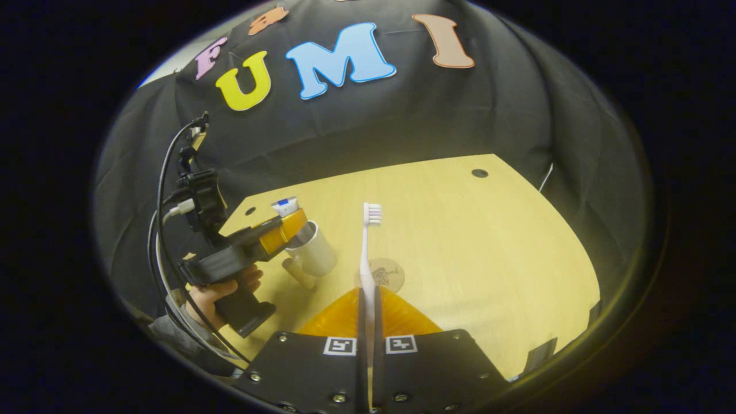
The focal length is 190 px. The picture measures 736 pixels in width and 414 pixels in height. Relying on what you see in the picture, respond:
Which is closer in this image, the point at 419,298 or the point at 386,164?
the point at 419,298

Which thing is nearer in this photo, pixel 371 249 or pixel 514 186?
pixel 371 249

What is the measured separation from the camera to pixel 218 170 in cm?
71.2

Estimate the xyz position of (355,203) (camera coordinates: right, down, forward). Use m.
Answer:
(-0.034, -0.025, 0.483)

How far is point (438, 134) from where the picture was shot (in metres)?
0.541

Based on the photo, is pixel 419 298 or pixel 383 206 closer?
pixel 419 298

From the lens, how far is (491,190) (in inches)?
15.49

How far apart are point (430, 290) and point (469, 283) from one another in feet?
0.205

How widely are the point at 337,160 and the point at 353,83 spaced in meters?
0.333

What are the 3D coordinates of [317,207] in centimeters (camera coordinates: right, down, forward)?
(-14.4, -1.4, 50.8)

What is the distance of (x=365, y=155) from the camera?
2.096 feet

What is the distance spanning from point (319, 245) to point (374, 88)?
54.6cm

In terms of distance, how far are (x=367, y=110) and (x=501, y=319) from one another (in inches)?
26.91

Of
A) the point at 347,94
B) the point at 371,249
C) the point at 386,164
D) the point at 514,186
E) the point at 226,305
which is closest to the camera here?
the point at 226,305

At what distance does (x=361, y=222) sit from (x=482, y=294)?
29.6cm

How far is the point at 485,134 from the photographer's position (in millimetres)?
497

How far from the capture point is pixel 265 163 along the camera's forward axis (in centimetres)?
69.3

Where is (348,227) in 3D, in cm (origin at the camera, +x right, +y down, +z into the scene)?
(-4.5, 4.0, 40.7)

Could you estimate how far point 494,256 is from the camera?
252 mm

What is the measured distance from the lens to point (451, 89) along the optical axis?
415 mm

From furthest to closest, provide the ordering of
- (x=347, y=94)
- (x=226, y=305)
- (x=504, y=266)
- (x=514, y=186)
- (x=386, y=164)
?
(x=386, y=164), (x=347, y=94), (x=514, y=186), (x=504, y=266), (x=226, y=305)

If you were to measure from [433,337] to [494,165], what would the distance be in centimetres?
62.7

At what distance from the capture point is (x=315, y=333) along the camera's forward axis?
0.248 ft
